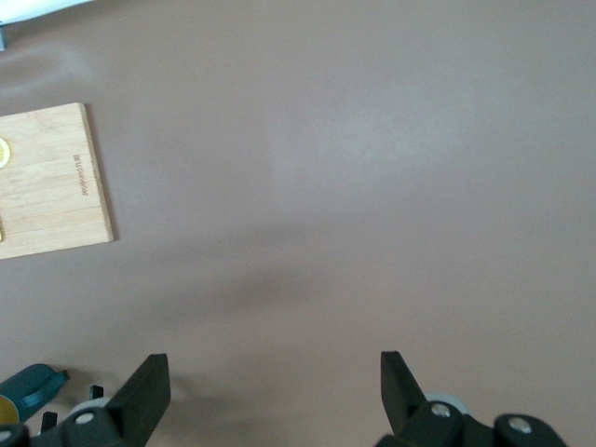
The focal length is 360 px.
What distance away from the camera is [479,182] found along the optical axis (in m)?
0.580

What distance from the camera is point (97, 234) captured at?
61.6 cm

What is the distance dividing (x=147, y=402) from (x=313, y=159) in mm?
501

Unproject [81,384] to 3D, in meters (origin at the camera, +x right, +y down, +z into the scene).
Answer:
(-0.413, 0.300, 0.673)

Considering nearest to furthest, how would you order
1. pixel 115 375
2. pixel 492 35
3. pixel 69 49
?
1. pixel 492 35
2. pixel 69 49
3. pixel 115 375

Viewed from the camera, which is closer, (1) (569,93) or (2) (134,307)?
(1) (569,93)

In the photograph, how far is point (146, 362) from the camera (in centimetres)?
15.6

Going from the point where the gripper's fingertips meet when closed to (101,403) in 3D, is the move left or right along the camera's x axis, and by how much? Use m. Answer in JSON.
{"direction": "left", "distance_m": 0.064}

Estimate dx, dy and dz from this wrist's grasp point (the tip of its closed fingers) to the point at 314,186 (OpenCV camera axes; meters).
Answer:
(0.034, -0.123, 0.435)

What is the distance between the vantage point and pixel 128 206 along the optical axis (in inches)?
24.54

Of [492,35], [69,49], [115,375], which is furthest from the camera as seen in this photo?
[115,375]

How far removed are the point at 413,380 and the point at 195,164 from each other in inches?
21.75

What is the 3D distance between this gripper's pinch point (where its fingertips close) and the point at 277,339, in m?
0.494

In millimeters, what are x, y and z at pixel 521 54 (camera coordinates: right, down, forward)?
(343, -264, 552)

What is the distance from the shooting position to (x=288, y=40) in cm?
57.2

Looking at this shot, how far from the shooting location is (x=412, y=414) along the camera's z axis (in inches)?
4.48

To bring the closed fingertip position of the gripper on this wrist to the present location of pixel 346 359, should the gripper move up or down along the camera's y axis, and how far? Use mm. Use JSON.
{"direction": "down", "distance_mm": 178}

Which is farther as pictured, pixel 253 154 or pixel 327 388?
pixel 327 388

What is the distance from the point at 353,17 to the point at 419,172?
0.266m

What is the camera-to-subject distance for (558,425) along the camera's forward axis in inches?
24.46

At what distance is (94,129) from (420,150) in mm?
547

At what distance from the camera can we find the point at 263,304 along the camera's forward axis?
2.067 ft

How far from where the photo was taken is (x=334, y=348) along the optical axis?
631mm

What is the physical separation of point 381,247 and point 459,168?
17.9 cm

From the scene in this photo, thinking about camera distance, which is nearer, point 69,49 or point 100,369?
point 69,49

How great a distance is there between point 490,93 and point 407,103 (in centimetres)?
12.9

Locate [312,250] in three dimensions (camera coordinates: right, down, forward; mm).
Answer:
(21, 44, 612)
